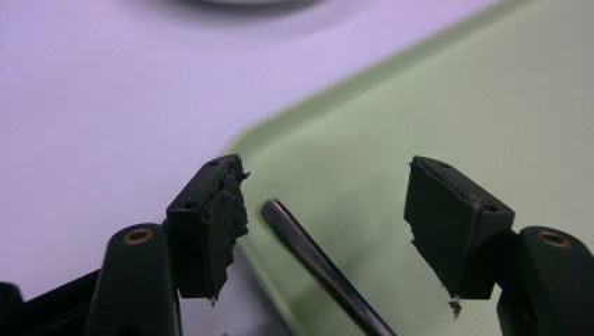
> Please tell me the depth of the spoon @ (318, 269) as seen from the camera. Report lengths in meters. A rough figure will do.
0.12 m
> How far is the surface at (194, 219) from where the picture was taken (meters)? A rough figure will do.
0.07 m
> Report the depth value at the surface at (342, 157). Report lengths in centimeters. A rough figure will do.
15 cm
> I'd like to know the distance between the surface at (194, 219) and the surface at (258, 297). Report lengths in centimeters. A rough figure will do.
6 cm
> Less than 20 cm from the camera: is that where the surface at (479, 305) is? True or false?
True
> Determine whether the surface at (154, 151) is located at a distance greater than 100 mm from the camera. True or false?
True
